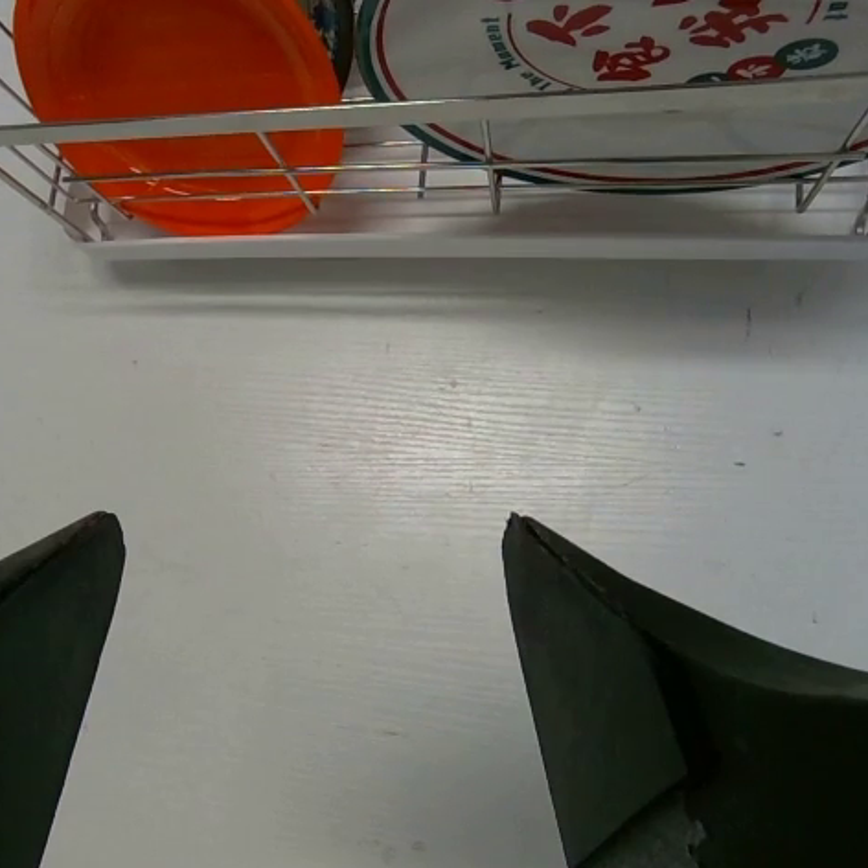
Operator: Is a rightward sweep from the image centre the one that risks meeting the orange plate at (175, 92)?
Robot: no
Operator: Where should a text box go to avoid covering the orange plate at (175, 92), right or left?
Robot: right
